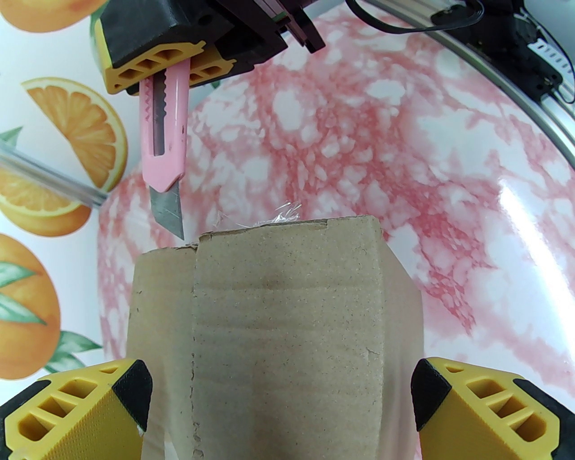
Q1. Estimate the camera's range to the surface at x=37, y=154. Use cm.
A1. Depth: 47.6 centimeters.

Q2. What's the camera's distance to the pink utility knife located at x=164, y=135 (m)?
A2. 0.125 meters, roughly.

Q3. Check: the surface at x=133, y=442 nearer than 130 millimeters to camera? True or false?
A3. true

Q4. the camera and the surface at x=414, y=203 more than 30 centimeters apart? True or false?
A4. false

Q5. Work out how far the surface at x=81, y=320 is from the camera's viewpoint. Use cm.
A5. 46.0 centimeters, roughly.

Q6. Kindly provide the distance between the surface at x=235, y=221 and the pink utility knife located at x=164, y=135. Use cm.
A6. It's about 23.4 centimeters.

